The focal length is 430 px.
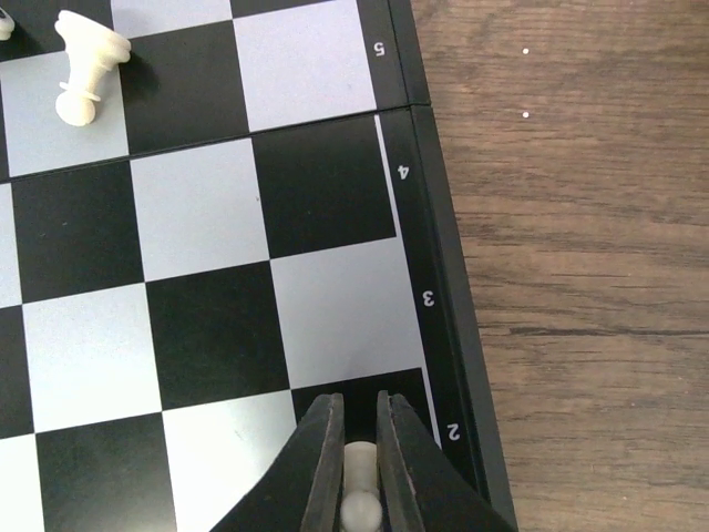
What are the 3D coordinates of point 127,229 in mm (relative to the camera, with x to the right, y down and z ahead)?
(-57, -9, 108)

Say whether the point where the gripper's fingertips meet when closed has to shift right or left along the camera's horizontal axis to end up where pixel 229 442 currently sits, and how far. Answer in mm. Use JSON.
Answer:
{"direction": "left", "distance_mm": 31}

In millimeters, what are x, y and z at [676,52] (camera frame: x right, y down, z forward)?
(94, -62, 124)

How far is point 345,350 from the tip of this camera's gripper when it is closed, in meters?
0.017

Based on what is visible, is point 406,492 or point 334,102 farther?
point 334,102

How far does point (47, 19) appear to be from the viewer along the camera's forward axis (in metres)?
0.115

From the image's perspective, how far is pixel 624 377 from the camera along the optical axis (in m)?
0.116

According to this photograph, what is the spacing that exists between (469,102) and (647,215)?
0.060 meters

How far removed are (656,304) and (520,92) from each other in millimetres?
71

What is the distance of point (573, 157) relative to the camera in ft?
0.403

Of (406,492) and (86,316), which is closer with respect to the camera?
(406,492)

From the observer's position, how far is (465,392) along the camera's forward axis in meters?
0.102

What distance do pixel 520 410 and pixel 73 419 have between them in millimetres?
114

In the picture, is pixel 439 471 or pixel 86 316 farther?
pixel 86 316

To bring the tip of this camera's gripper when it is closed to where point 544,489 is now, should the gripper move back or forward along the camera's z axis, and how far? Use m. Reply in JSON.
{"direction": "forward", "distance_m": 0.019}

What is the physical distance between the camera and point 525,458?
0.116m

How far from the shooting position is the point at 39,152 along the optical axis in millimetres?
111

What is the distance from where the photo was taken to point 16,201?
11.0 cm

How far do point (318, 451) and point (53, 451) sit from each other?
77 mm

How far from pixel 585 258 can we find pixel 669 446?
5.4cm

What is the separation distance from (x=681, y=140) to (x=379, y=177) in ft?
0.294

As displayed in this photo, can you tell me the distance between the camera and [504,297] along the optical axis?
0.120 meters

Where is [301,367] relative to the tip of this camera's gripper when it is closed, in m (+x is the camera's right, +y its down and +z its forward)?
(-0.014, -0.010, 0.008)

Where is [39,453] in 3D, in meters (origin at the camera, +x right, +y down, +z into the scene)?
(-0.076, 0.045, 0.104)

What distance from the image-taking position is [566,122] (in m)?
0.124
